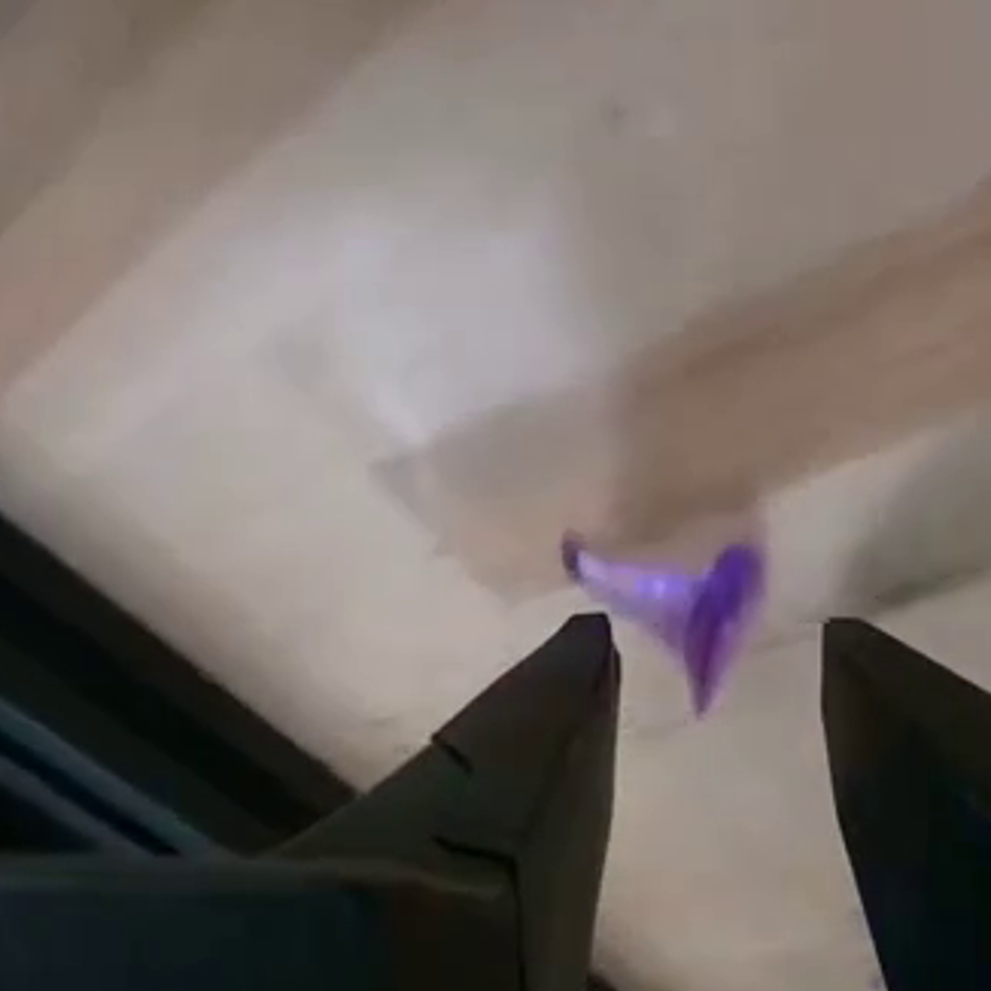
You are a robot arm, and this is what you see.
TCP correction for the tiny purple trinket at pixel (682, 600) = Left by 0.5 cm / up by 0.6 cm
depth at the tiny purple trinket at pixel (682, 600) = 11.3 cm
